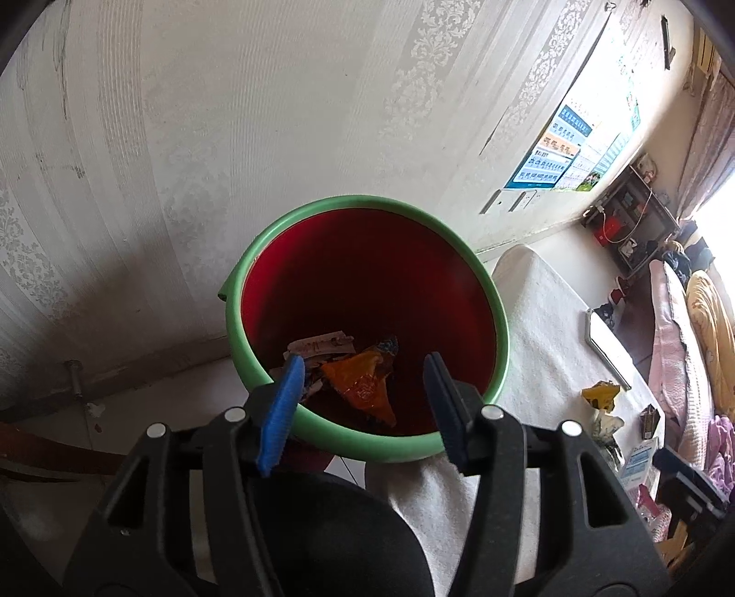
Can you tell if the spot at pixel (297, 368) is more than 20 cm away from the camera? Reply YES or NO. NO
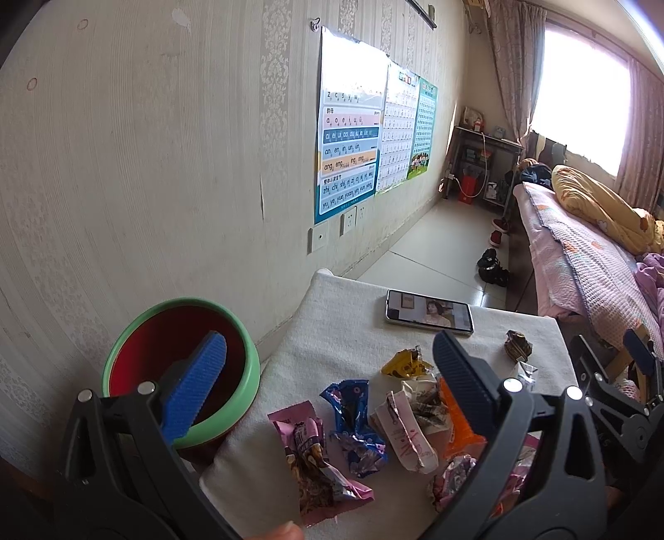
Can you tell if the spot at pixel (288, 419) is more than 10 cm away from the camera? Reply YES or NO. YES
